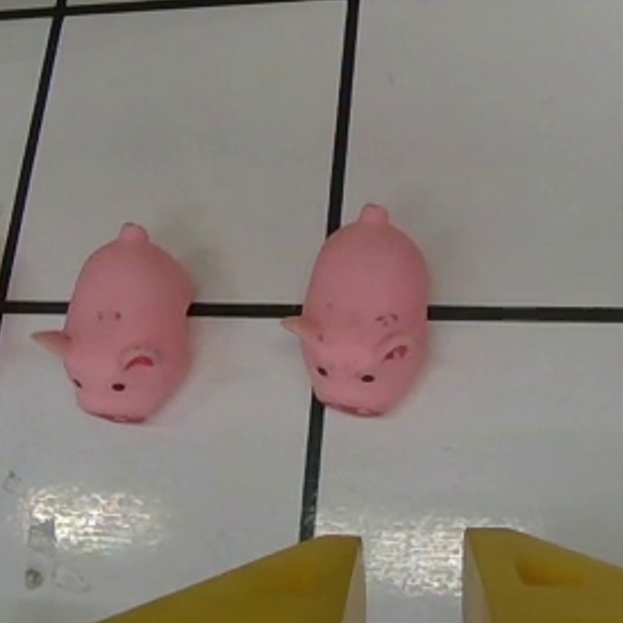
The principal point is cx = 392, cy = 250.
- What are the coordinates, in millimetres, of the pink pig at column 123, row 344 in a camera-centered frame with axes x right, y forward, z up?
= (-67, 223, -23)
